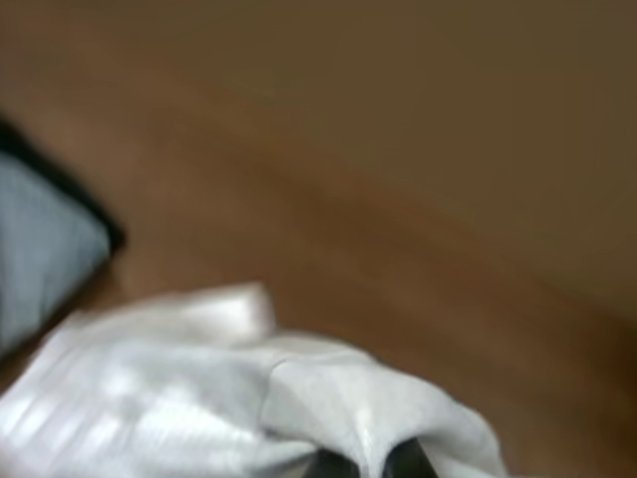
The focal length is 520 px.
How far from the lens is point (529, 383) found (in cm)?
67.7

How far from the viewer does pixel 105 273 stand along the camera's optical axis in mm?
513

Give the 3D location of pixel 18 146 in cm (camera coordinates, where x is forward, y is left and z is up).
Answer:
(50.3, 27.1, 8.4)

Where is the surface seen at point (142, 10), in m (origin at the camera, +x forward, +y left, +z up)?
(0.635, 0.204, 0.268)

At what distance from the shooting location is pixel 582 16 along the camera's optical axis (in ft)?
1.583

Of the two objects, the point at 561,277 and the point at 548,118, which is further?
the point at 561,277

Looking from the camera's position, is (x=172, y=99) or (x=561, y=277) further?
(x=561, y=277)

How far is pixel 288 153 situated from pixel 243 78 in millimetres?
107

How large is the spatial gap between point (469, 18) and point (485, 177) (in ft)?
0.772

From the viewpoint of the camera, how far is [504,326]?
2.323 feet

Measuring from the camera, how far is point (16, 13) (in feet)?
2.019

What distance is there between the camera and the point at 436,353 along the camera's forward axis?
63.4cm

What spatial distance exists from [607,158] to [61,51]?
655 millimetres

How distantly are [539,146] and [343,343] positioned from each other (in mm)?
345

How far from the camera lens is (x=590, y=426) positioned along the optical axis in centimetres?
68.6

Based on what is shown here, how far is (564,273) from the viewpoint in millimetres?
801

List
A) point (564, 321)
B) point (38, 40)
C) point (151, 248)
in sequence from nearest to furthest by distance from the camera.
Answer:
1. point (151, 248)
2. point (38, 40)
3. point (564, 321)

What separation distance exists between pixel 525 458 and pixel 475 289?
9.10 inches

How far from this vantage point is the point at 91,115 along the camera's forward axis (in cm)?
59.3

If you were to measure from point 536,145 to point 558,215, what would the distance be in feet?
0.450

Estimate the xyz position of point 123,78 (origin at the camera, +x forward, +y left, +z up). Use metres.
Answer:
(0.635, 0.226, 0.187)

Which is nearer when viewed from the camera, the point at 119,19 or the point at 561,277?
the point at 119,19

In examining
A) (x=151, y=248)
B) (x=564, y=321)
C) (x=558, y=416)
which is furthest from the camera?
(x=564, y=321)
